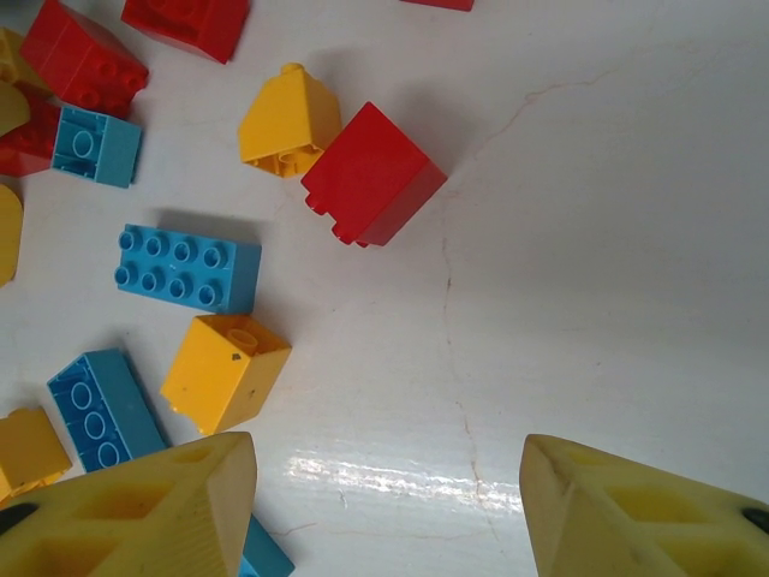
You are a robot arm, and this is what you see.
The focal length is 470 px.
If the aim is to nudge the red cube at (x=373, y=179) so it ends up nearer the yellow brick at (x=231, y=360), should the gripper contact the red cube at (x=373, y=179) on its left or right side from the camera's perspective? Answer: Right.
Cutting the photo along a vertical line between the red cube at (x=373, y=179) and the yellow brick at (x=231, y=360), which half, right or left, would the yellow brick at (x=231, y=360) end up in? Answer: Left.
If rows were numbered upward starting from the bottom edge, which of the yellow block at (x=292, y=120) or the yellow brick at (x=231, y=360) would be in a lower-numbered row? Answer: The yellow brick.
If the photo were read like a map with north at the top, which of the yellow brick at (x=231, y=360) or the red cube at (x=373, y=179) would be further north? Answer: The red cube.
